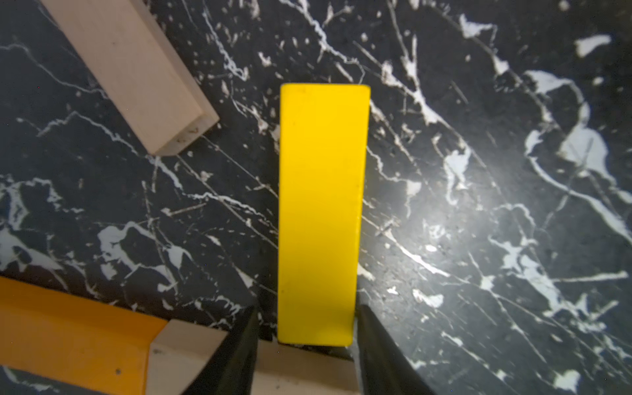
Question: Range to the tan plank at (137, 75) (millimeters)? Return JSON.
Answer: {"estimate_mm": 73}

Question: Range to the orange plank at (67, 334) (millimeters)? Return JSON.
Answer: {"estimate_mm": 91}

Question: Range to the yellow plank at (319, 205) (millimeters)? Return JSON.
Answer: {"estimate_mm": 77}

